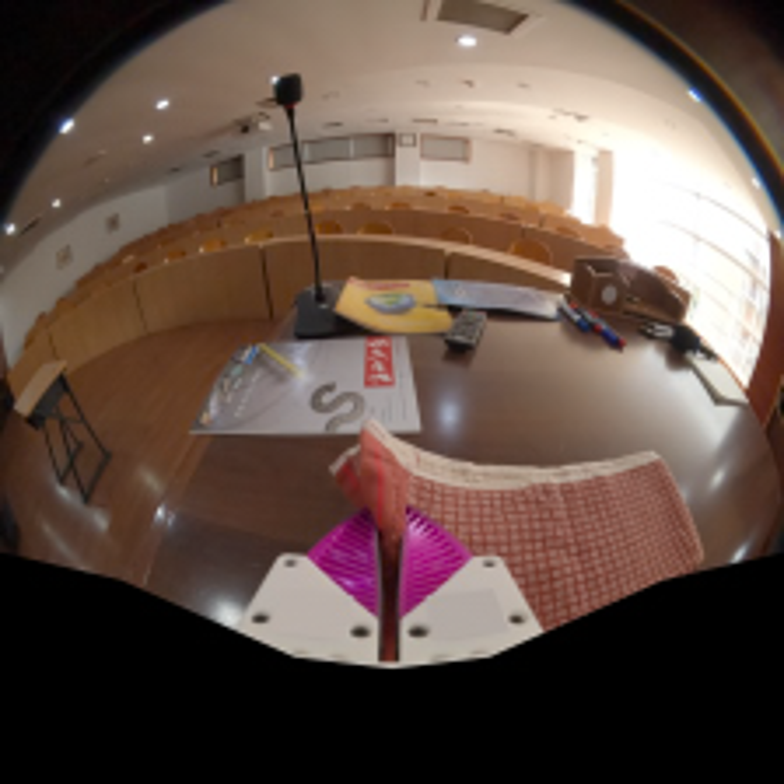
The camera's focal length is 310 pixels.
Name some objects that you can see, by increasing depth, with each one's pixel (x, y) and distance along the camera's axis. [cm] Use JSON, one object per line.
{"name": "black remote control", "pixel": [467, 327], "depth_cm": 47.9}
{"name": "black desk microphone", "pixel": [316, 320], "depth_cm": 49.9}
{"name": "yellow book", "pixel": [379, 306], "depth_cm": 57.6}
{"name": "wooden chair", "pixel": [526, 246], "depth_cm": 231.0}
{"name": "wooden chair", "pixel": [460, 236], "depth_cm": 233.8}

